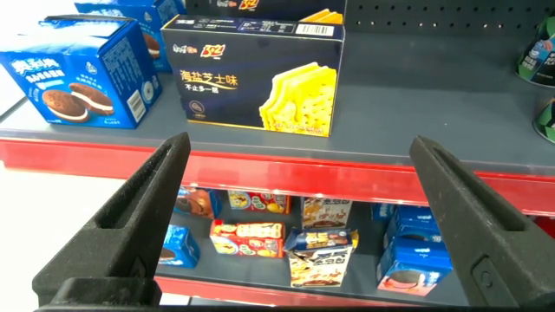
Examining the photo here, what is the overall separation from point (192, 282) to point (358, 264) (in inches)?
12.89

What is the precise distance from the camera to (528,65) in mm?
329

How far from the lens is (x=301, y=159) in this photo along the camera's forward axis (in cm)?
26.3

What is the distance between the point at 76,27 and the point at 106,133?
10.2 cm

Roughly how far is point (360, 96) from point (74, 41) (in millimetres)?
284

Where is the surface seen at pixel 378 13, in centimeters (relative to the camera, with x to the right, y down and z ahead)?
(14.7, -21.3, 40.5)

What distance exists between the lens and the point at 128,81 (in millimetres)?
274

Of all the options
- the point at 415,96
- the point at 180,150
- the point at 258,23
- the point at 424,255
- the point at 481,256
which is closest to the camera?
the point at 481,256

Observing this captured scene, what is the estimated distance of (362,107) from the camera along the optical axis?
307mm

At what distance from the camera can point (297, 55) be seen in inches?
8.63

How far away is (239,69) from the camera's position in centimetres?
23.9

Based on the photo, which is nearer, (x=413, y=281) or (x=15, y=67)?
(x=15, y=67)

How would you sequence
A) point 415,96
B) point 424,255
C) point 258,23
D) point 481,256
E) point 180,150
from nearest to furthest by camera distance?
point 481,256, point 180,150, point 258,23, point 415,96, point 424,255

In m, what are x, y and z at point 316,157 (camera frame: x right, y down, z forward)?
(0.038, -0.004, 0.266)

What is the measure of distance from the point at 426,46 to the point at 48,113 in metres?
0.468

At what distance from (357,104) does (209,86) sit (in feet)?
0.520

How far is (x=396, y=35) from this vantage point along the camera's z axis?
1.370 feet

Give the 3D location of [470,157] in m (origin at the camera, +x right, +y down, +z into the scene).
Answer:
(0.177, -0.004, 0.258)

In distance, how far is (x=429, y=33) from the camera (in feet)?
1.358

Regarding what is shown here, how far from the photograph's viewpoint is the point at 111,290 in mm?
62

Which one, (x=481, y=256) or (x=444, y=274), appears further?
(x=444, y=274)

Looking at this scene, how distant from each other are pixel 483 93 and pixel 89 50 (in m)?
0.402

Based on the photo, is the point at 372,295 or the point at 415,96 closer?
the point at 415,96
